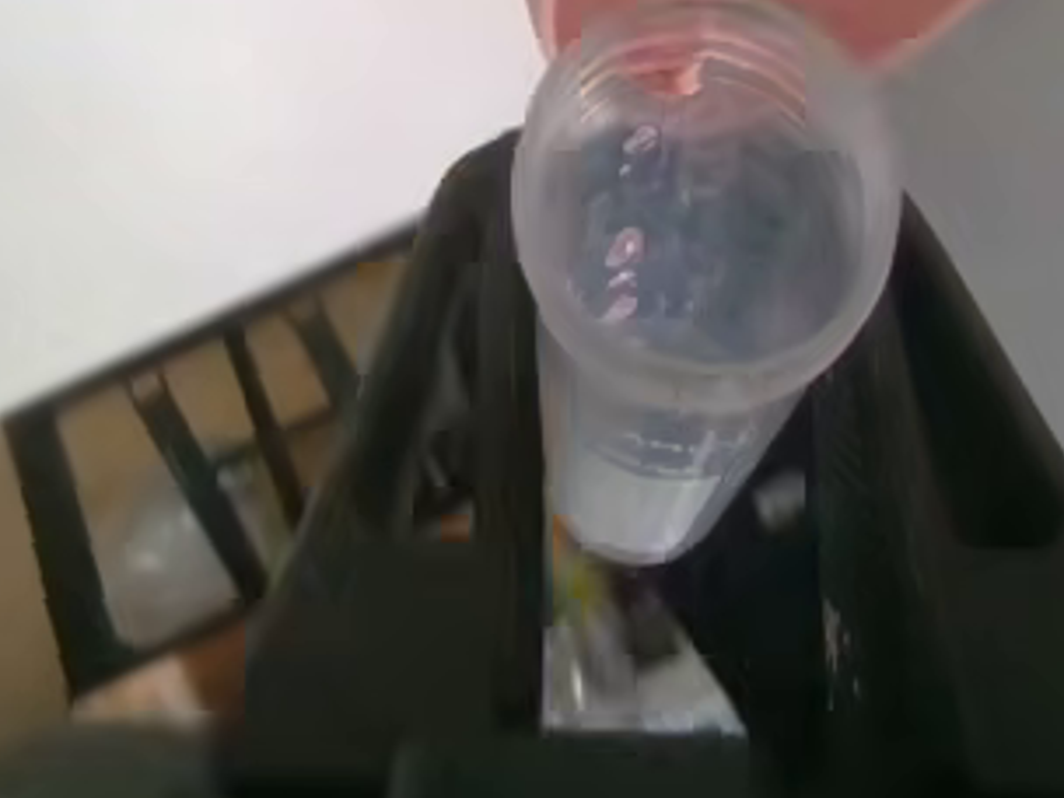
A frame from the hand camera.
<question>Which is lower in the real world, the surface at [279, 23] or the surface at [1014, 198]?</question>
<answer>the surface at [279, 23]</answer>
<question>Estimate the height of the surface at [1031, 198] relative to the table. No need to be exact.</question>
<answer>0.08m</answer>
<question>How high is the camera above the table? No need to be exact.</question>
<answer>0.20m</answer>
